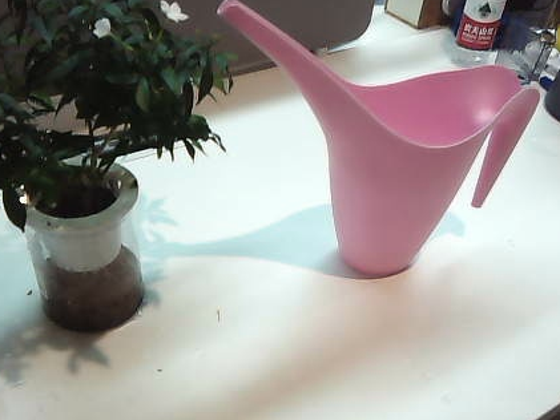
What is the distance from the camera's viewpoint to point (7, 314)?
591mm

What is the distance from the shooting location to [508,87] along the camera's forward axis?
61.7 centimetres

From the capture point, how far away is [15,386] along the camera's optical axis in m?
0.53

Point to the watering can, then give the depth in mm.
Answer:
(397, 164), 559 mm

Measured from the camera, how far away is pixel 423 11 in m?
1.27

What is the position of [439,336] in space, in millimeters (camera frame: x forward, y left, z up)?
(620, -163, -130)

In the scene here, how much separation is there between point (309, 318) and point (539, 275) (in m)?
0.28

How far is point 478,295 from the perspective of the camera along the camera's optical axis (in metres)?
0.67

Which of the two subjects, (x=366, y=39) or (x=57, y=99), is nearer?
(x=57, y=99)

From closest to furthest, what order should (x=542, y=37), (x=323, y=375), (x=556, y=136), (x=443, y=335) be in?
1. (x=323, y=375)
2. (x=443, y=335)
3. (x=556, y=136)
4. (x=542, y=37)

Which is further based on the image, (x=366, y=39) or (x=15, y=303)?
(x=366, y=39)

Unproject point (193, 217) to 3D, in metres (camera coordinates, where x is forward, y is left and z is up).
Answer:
(0.738, 0.106, -0.009)

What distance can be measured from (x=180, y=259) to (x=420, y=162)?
11.24 inches

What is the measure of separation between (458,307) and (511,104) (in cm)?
21.7

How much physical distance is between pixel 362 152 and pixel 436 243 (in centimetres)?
23.2

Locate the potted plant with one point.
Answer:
(73, 164)

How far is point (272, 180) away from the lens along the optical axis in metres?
0.81

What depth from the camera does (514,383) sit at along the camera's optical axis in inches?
22.98

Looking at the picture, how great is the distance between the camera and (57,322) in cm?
58.5
